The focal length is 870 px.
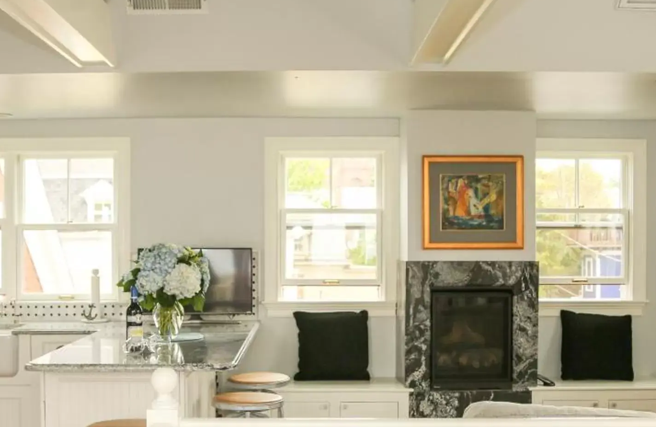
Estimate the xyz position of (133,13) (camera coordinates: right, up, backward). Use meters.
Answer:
(-0.93, 0.95, -4.20)

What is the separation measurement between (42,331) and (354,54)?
116 inches

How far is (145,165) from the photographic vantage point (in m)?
6.24

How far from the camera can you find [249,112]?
19.2 ft

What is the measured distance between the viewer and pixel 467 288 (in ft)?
19.3

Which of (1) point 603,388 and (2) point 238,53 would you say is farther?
(1) point 603,388

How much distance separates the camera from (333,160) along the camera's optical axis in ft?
21.0

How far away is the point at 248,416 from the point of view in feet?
15.7

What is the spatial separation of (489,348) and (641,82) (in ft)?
7.16

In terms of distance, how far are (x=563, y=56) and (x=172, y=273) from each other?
223cm

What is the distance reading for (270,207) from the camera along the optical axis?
625cm

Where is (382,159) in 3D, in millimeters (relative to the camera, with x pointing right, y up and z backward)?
(398, 384, -6365)

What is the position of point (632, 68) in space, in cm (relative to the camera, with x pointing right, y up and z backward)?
(148, 70, -429)

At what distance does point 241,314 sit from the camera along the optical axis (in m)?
6.08

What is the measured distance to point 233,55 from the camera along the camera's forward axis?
4244mm

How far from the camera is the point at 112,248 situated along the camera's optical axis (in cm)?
630

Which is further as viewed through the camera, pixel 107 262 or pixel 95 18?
pixel 107 262

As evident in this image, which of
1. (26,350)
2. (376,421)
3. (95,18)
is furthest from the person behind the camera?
(26,350)

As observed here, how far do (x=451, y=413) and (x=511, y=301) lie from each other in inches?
34.3

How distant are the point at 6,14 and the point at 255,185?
250 centimetres

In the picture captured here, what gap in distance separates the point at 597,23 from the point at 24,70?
9.12 feet

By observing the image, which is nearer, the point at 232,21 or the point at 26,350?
the point at 232,21

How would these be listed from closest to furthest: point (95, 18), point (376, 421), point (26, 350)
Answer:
point (376, 421) → point (95, 18) → point (26, 350)
